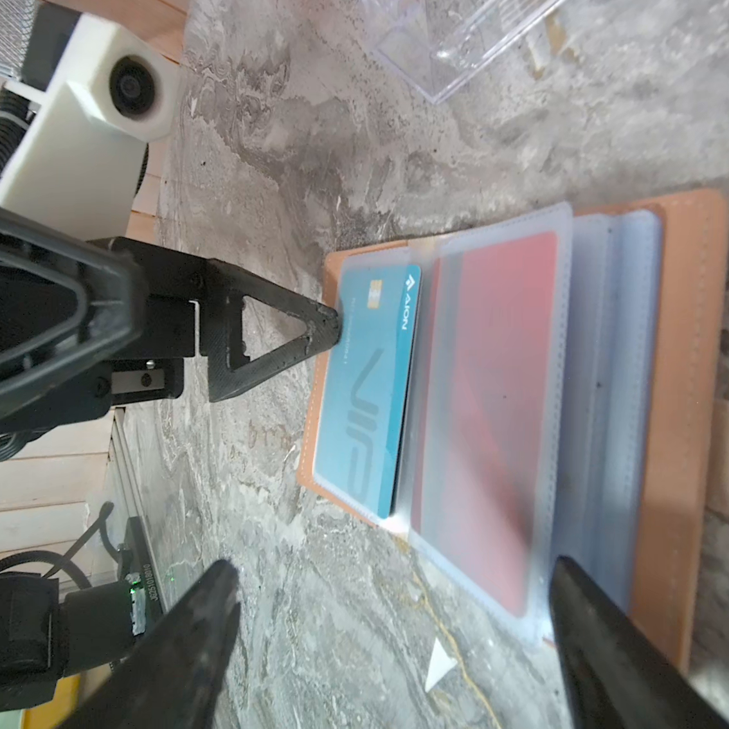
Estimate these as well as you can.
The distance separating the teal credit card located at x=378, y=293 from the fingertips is 103 mm.
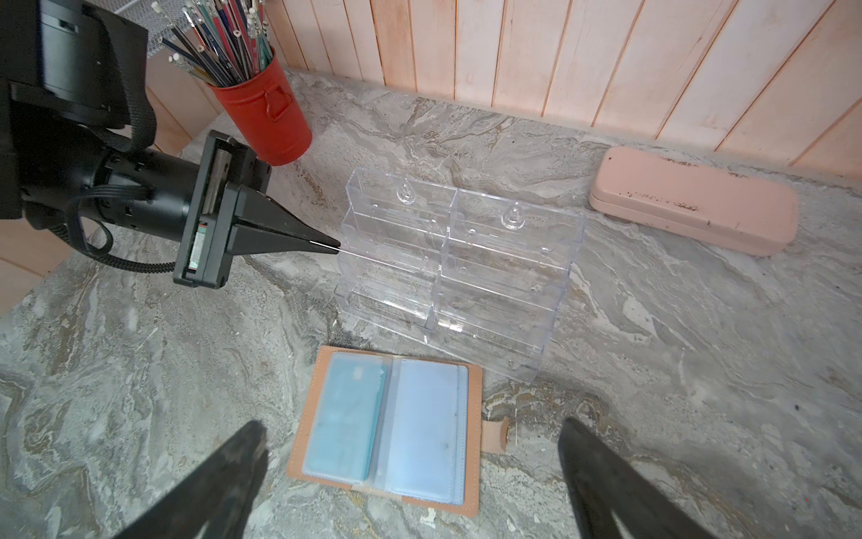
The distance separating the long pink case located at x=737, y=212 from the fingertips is 372 mm.
